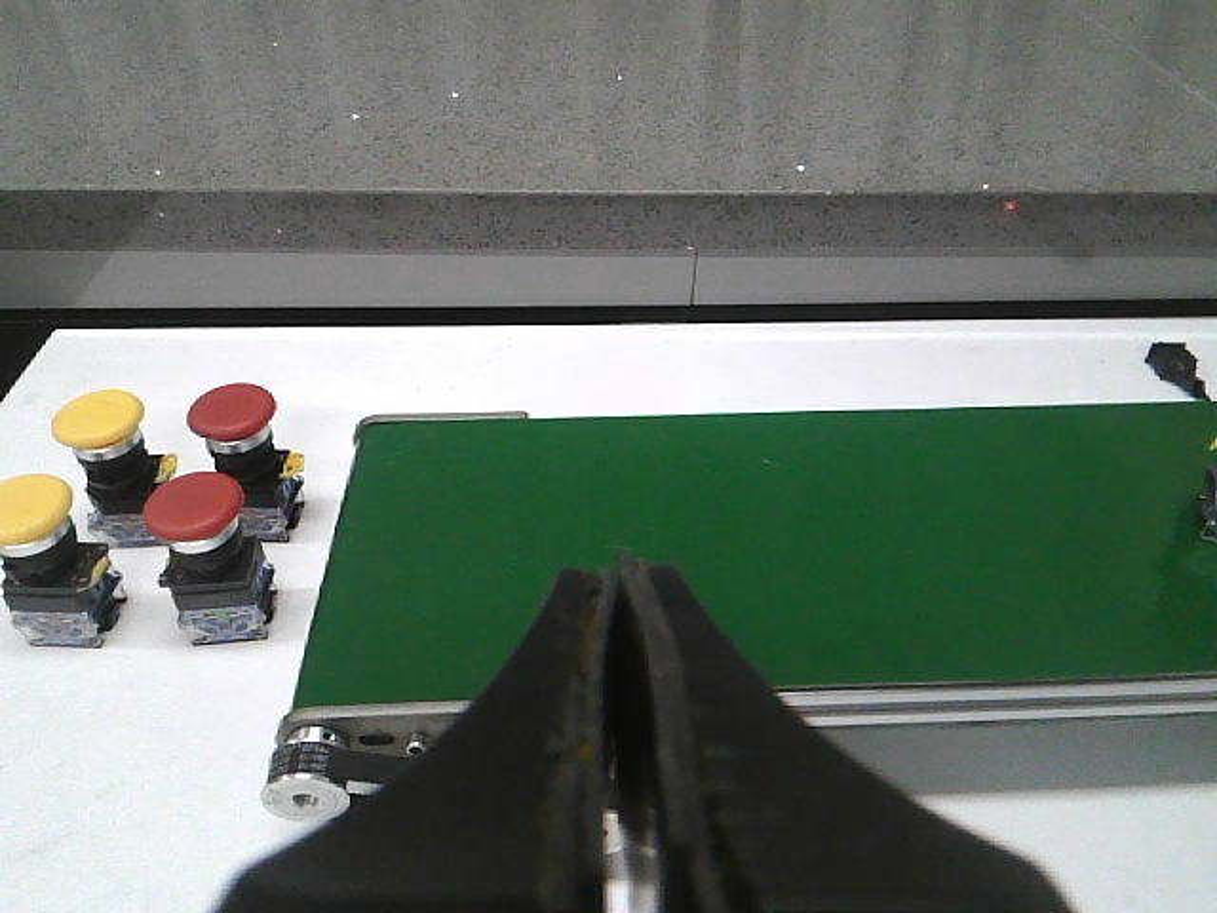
**Which half of the picture (right or left) would you mask so that the red button at [234, 409] stays visible?**
right

**Which side of the frame, left or right, holds the yellow button at [99, 419]?**
left

**Splitting the image down the middle, would the right piece hold more or less of the yellow button at [99, 419] than the left piece?**
less

